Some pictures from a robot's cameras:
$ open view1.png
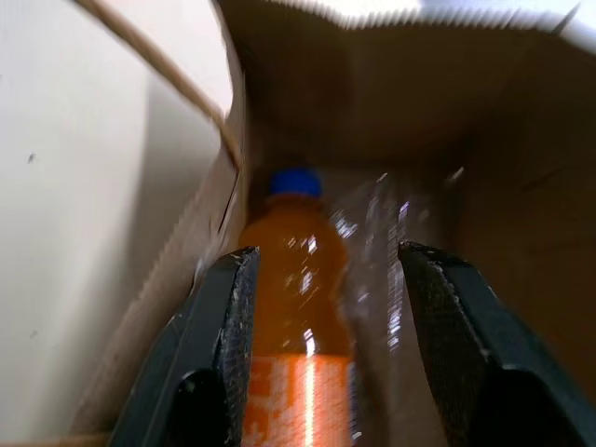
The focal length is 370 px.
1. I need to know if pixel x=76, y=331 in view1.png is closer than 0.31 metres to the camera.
yes
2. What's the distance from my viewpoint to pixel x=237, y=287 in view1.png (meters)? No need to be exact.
0.07 metres or so.
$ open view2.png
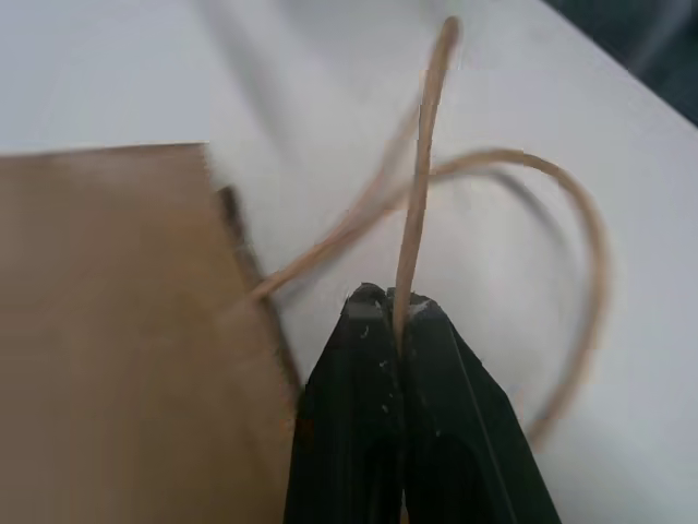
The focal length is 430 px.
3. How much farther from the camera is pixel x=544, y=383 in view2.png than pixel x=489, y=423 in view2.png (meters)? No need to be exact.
The gap is 0.04 metres.
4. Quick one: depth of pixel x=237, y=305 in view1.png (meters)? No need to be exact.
Around 0.07 metres.
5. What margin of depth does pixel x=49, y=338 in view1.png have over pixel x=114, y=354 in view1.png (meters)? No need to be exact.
It's 0.06 metres farther away.
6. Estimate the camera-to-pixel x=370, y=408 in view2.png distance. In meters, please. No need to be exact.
0.06 metres.
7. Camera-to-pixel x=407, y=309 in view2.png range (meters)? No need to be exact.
It's about 0.08 metres away.
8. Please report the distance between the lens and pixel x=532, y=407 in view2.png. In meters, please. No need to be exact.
Close to 0.10 metres.
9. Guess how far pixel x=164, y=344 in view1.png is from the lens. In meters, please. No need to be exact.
It's roughly 0.06 metres from the lens.
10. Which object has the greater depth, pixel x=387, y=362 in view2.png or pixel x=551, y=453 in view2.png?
Pixel x=551, y=453 in view2.png is deeper.
